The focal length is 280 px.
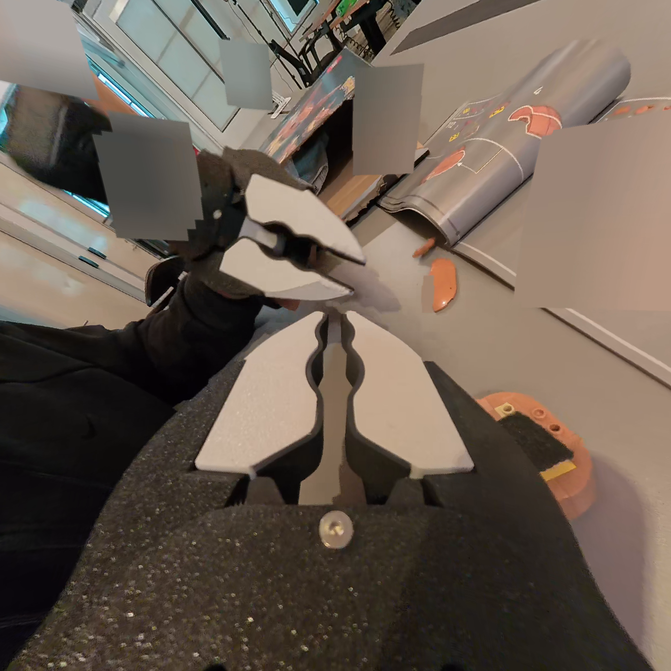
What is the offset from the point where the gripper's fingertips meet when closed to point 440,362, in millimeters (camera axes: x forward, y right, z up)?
(30, 65, -27)

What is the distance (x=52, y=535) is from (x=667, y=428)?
31.9 centimetres

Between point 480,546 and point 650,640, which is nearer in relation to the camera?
point 480,546

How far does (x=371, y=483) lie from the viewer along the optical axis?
7.5 cm

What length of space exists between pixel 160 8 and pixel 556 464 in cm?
755.8

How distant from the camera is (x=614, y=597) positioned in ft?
0.31

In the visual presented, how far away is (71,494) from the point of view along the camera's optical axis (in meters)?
0.20

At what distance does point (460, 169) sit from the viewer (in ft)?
0.61

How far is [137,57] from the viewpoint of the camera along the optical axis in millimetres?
4802

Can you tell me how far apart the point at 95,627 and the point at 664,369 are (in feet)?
0.58

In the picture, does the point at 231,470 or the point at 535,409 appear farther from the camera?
the point at 535,409

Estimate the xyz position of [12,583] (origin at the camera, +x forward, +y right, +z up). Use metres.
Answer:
(0.151, -0.174, -0.133)

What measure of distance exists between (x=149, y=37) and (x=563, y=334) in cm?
753.1

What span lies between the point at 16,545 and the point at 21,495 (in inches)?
1.24

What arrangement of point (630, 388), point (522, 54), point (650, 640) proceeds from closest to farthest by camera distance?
point (650, 640), point (630, 388), point (522, 54)

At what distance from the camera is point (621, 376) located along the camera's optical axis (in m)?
0.12

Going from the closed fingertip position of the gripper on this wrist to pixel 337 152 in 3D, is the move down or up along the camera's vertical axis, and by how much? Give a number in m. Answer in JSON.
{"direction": "up", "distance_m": 0.291}

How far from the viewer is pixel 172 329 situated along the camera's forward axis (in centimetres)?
35.0

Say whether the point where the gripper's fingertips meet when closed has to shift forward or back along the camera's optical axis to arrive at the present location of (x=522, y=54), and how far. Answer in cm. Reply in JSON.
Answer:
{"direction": "forward", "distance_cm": 12.2}

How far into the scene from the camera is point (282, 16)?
13.838 ft

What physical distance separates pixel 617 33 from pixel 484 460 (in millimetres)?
331

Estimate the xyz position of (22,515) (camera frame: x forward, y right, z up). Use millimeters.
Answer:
(174, -193, -111)

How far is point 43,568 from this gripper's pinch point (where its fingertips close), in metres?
0.22

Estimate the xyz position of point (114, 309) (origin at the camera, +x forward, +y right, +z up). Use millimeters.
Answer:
(2553, -2005, 233)

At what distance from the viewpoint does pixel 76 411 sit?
256 millimetres

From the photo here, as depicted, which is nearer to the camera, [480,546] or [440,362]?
[480,546]

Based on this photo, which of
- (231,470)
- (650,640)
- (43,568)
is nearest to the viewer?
(231,470)
